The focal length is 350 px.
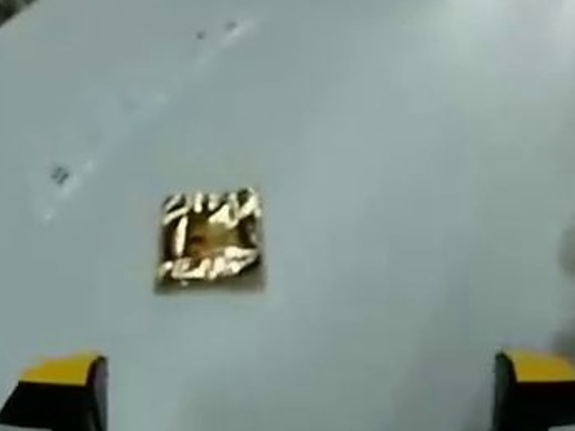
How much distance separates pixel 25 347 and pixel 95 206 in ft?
0.37

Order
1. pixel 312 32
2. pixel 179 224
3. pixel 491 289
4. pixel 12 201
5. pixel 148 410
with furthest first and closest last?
pixel 312 32, pixel 12 201, pixel 179 224, pixel 491 289, pixel 148 410

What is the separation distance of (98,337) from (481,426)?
0.22 m

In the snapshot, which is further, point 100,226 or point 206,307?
point 100,226

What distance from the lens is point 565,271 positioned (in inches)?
6.97

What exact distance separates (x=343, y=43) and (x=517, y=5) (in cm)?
34.3

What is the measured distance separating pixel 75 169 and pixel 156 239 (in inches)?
4.21

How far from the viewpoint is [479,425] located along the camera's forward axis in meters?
0.14

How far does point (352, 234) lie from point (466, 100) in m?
0.17

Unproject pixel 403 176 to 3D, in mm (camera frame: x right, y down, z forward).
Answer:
(76, -25, 222)

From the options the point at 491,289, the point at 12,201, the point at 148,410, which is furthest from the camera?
the point at 12,201

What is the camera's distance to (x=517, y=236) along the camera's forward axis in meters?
0.19

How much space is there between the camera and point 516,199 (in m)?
0.21

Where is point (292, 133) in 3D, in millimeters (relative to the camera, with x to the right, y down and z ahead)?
(3, -58, 247)

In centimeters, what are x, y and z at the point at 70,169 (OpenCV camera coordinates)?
(-17.4, -3.5, 24.3)

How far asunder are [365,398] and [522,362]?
94 mm

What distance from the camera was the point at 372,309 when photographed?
0.18 metres

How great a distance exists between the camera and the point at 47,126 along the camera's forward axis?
0.28 metres

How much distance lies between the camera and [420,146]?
23.5 centimetres

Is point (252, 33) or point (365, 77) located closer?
point (365, 77)

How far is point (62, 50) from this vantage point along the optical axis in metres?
0.36

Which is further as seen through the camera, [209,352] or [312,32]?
[312,32]

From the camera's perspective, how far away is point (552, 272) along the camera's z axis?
0.18 m
